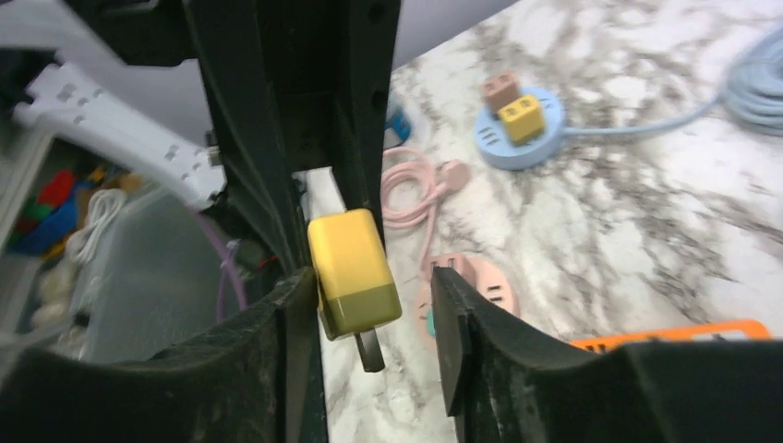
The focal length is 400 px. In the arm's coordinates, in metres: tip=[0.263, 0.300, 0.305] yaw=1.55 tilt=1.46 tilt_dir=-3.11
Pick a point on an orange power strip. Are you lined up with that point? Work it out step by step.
Orange power strip: at (740, 329)
Where the gripper would land if lowered vertically: (376, 273)
Error right in the picture ≈ 0.175 m
Error up in the picture ≈ 0.025 m (as if seen from straight overhead; perspective puts the point's pixel below the landing spot)
Picture right, in the arm's axes = (cos(yaw), sin(yaw)) = (cos(1.55), sin(1.55)) = (0.021, 1.000)
Picture up, in the arm's axes = (-sin(yaw), cos(yaw)) = (-1.000, 0.021)
Move = error right × picture right + error up × picture up = 0.175 × (0.021, 1.000) + 0.025 × (-1.000, 0.021) = (-0.021, 0.176) m
Goal = tip + move = (0.263, 0.300) + (-0.021, 0.176) = (0.242, 0.476) m
Length of the move = √((-0.021)² + 0.176²) = 0.177 m
Lined up (within 0.02 m)? 0.177 ≥ 0.02, so no
